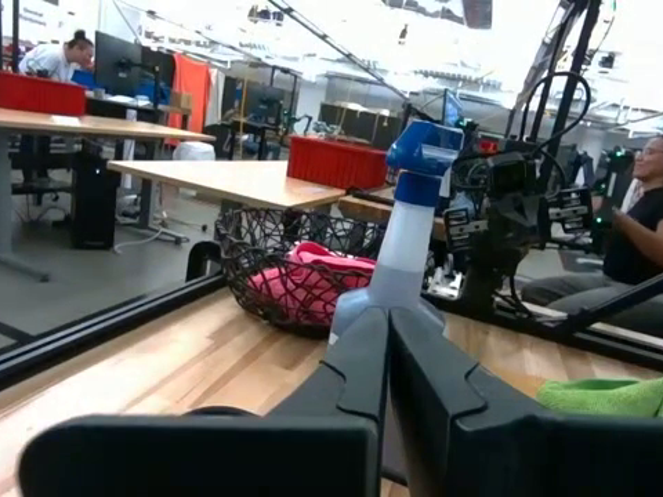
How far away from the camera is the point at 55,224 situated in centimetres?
351.8

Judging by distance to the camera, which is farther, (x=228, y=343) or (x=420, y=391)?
(x=228, y=343)

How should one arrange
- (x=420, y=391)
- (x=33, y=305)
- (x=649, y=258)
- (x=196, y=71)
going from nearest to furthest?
(x=420, y=391)
(x=649, y=258)
(x=33, y=305)
(x=196, y=71)

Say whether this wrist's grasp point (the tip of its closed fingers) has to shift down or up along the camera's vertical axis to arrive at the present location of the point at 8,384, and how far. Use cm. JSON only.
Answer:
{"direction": "down", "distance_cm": 9.6}

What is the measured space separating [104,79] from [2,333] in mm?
2646

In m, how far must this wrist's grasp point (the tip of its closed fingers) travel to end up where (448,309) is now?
0.673

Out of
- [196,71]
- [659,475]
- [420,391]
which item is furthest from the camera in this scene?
[196,71]

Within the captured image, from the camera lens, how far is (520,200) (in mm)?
560

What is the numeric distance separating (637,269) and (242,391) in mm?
1844

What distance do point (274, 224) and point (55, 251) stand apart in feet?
9.222

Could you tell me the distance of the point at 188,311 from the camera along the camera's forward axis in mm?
582

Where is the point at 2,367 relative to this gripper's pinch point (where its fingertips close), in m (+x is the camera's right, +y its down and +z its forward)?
(-0.293, 0.081, 0.276)

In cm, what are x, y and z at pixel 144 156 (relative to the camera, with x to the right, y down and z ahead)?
(-150.4, -73.9, 366.2)

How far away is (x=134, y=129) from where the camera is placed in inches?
122.66

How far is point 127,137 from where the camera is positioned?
288.7 cm

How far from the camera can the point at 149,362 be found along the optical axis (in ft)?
1.499

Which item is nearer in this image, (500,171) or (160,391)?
(160,391)

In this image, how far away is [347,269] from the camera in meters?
0.573

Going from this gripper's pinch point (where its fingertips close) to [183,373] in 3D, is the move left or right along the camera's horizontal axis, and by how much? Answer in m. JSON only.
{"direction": "left", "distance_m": 0.162}

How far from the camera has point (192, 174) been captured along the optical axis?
1762 mm

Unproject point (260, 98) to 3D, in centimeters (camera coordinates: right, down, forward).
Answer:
(-80.9, -171.4, 516.6)

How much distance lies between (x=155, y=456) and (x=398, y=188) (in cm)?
31.6

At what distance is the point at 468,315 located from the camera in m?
0.741

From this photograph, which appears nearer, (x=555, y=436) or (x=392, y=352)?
(x=555, y=436)

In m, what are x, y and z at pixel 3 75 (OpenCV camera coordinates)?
(-1.914, -1.012, 2.676)

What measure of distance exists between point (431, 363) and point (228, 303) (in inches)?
22.77

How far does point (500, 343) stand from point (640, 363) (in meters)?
0.227
